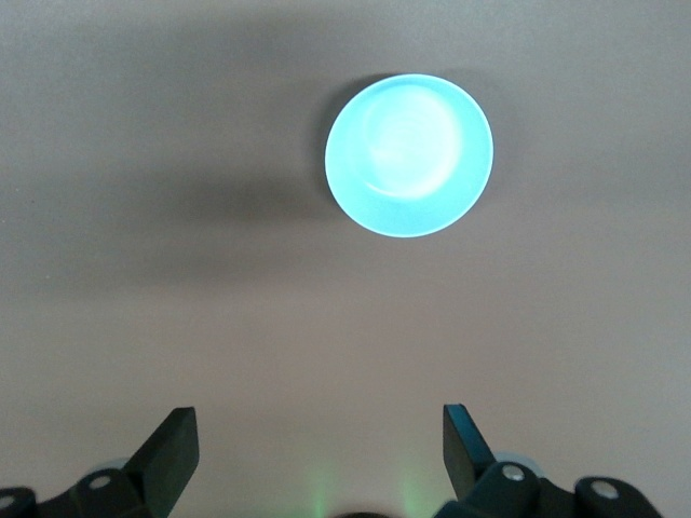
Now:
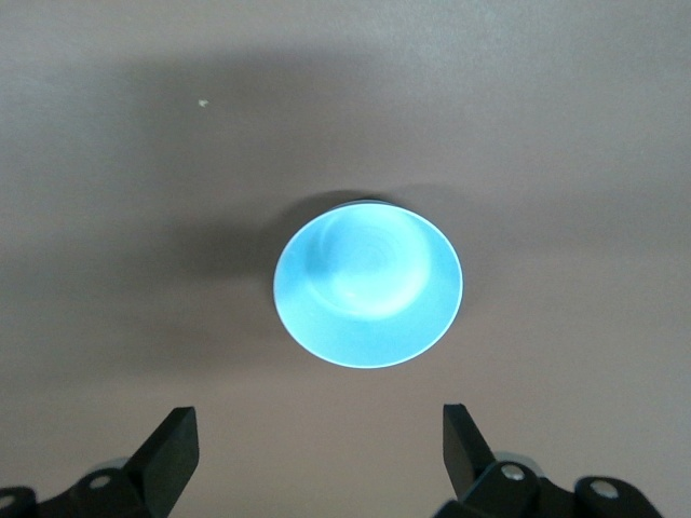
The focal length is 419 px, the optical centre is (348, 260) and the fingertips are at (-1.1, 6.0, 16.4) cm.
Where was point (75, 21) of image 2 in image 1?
out of view
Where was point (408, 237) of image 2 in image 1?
[443, 119]
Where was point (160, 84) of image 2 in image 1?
out of view
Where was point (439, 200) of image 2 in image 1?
[474, 84]
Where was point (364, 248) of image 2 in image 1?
[403, 131]
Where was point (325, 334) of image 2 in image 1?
[366, 208]
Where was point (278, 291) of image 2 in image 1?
[328, 160]
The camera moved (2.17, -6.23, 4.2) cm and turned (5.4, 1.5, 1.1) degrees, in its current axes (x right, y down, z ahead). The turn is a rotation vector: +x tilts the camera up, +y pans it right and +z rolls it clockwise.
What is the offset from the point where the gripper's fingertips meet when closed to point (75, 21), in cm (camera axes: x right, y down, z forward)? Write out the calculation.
Match in image 1: out of view, so can't triangulate
Estimated depth ≈ 23.4 cm
Right of the camera ≈ -15.4 cm
Down from the camera ≈ -13.6 cm
From the fingertips = (right, down, depth) - fingertips = (-15.4, -13.6, 23.4) - (-1.1, 6.0, 16.4) = (-14.3, -19.6, 7.0) cm
Is that point where the fingertips would close? no
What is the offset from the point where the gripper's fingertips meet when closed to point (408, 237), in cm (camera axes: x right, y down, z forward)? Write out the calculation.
Match in image 1: (443, 119)
Lens distortion: small
With the camera's turn undone = (443, 119) rotated by (-5.4, -1.5, -1.1) degrees = (427, 161)
Parallax in y = 161 - 237 = -76 px
Pixels from centre = 161 - 260 = -99 px
Depth = (focal length × move down - pixels from centre × move ahead) / parallax = (419 × (-6.23) - (-99) × 4.2) / (-76) = (-2610.37 - (-415.8)) / (-76) = -2194.57 / (-76) = 28.9 cm
Right of the camera = (x - centre x) × depth / focal length = (408 - 348) × 28.9 / 419 = 4.1 cm
Down from the camera = (y - centre y) × depth / focal length = (237 - 260) × 28.9 / 419 = -1.6 cm
From the fingertips = (right, down, depth) - fingertips = (4.1, -1.6, 28.9) - (-1.1, 6.0, 16.4) = (5.2, -7.6, 12.5) cm
Is that point where the fingertips would close? no
